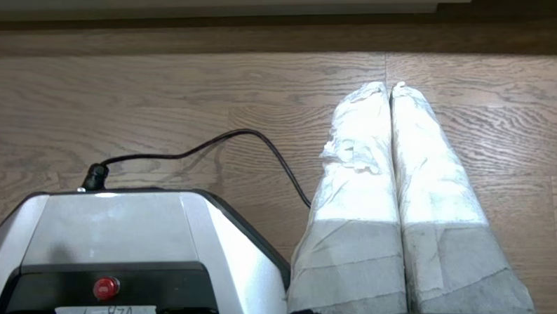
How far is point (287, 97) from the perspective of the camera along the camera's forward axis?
0.88 meters

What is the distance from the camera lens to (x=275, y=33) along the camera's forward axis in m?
0.90

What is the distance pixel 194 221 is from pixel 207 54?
428 mm

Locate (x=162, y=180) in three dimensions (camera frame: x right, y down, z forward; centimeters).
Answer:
(-21.4, 4.2, 89.2)

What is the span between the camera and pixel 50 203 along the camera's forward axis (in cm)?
64.3

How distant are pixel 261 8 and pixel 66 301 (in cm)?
56.8

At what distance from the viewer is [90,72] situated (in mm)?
960

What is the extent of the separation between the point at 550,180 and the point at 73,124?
91.2 cm

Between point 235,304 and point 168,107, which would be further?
point 168,107

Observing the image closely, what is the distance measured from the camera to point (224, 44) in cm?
91.7

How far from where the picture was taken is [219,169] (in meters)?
0.88

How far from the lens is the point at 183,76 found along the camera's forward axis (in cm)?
92.2

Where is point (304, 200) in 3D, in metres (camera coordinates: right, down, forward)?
(0.049, 0.079, 0.832)

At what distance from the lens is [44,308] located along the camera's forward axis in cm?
63.6

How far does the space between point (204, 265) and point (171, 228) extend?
0.210 ft

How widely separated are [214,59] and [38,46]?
1.214ft

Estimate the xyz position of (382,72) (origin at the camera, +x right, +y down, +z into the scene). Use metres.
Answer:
(0.200, -0.162, 0.846)

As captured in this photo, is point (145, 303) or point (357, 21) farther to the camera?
point (357, 21)

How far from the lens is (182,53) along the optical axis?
931 mm

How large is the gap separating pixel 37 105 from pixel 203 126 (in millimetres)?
342

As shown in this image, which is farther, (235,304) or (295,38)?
(295,38)
